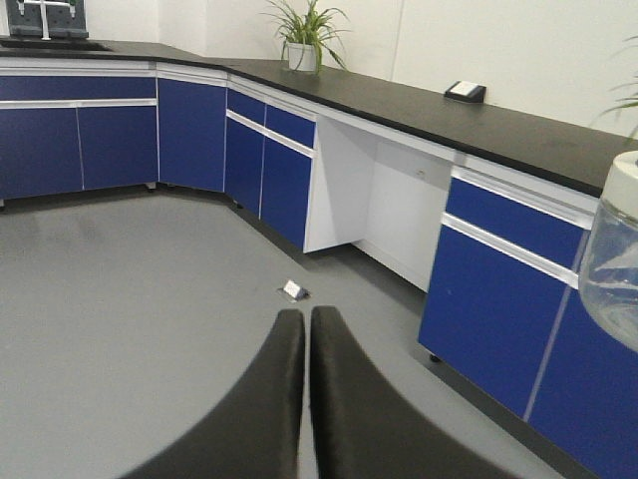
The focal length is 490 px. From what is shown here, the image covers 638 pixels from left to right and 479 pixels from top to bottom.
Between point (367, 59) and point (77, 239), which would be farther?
point (367, 59)

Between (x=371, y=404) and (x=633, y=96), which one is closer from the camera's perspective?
(x=371, y=404)

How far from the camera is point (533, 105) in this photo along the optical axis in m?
1.934

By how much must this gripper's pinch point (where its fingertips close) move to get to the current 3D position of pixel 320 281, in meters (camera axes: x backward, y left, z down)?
(-1.963, -0.054, 0.241)

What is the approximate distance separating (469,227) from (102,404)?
110.0 centimetres

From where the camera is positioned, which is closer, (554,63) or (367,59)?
(554,63)

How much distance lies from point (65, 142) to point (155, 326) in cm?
123.0

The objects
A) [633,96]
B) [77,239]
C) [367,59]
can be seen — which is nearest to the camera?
[633,96]

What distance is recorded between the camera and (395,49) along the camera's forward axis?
7.464 feet

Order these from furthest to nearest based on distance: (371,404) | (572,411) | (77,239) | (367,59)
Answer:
(367,59), (77,239), (572,411), (371,404)

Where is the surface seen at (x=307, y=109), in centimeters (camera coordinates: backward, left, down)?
(-187.3, 0.1, -41.6)

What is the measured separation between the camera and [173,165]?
2613 millimetres

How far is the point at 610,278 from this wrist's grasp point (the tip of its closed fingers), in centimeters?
17.3

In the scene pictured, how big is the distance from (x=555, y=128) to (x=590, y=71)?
0.906ft

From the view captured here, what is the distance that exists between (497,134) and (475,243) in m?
0.372

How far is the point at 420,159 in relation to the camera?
1.958m

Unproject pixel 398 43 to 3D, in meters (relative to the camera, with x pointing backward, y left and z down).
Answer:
(-2.245, -0.413, -0.798)

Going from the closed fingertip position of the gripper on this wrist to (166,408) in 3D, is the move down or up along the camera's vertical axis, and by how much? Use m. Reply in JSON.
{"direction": "down", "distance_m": 0.473}

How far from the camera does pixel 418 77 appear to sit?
2.361 m

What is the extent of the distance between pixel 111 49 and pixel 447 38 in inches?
65.82

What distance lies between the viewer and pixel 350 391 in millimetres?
80

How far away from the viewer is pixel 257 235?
234.3 cm

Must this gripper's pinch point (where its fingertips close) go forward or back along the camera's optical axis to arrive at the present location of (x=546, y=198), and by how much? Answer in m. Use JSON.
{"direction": "forward", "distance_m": 1.068}

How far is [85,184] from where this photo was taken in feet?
8.166

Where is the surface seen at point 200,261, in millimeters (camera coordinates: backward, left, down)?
(-2043, 445, 183)

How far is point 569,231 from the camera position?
1150 millimetres

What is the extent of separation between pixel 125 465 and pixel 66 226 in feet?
4.761
